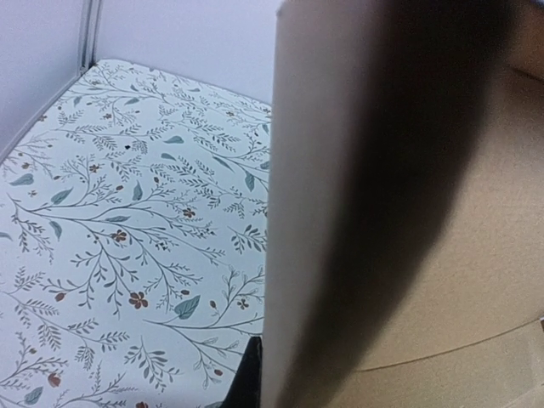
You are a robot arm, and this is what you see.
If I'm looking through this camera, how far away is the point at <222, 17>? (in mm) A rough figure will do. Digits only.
461

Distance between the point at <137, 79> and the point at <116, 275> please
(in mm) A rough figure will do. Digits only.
389

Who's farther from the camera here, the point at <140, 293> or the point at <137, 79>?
point at <137, 79>

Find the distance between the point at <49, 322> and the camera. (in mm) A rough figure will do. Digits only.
196

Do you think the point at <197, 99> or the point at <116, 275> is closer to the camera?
point at <116, 275>

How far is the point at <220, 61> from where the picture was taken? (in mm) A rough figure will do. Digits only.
529

